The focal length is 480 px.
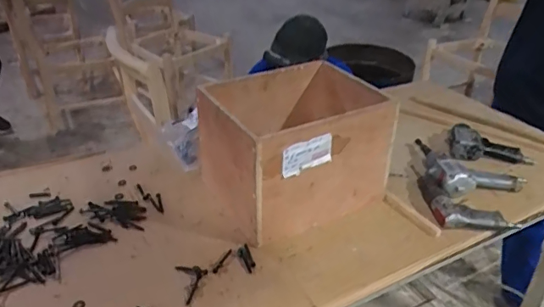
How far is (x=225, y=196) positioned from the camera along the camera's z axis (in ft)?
3.304

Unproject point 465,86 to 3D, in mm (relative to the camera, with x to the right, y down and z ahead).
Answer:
(1067, -371, 2666)

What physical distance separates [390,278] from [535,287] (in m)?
0.758

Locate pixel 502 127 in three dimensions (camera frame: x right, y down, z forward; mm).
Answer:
(597, -67, 1256)

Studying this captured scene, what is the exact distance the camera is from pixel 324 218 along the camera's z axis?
38.50 inches

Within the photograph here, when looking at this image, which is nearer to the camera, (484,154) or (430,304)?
(484,154)

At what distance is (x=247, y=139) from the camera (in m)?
0.845

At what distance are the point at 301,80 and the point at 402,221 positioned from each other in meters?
0.372

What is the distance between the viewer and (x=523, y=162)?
3.811 feet

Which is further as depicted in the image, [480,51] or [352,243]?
[480,51]

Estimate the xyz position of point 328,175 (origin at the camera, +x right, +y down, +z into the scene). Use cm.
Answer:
(10.8, 4.1, 92.4)

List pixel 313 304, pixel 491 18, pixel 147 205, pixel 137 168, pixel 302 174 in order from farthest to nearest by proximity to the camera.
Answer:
pixel 491 18, pixel 137 168, pixel 147 205, pixel 302 174, pixel 313 304

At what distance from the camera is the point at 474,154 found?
1.164 m

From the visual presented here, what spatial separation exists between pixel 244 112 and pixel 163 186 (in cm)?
25.2

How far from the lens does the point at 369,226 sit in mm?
948

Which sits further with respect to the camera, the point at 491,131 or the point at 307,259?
the point at 491,131

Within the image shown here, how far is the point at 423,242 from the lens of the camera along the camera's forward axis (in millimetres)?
922

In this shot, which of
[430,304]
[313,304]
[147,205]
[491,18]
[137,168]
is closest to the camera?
[313,304]

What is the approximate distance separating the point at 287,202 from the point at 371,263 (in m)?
0.188

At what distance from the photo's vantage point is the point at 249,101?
3.441 feet

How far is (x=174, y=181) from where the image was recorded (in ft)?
3.571

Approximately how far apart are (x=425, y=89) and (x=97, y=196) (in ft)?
3.203

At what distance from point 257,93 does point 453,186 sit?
464mm
